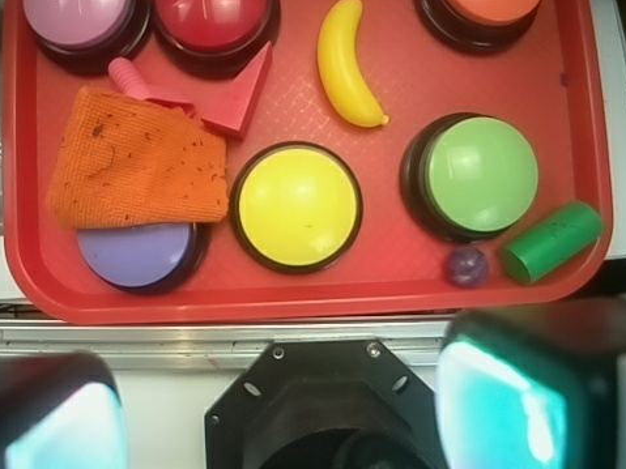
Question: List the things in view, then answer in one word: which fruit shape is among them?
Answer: Banana

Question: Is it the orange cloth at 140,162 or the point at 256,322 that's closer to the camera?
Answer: orange cloth at 140,162

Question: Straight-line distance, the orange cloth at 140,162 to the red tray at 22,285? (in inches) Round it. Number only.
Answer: 5

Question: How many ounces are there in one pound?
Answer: There are 16 ounces in one pound.

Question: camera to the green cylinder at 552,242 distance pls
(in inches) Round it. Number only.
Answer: 11

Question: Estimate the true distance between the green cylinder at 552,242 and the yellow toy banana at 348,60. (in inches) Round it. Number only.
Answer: 7

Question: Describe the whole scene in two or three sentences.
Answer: A red tray holds several round, colourful push buttons with dark bases, along with a toy banana, an orange cloth, a green cylinder, a small purple ball and some pinkish-red pieces. Below the tray are a metal rail and a white surface, with dark gripper parts at the bottom of the view.

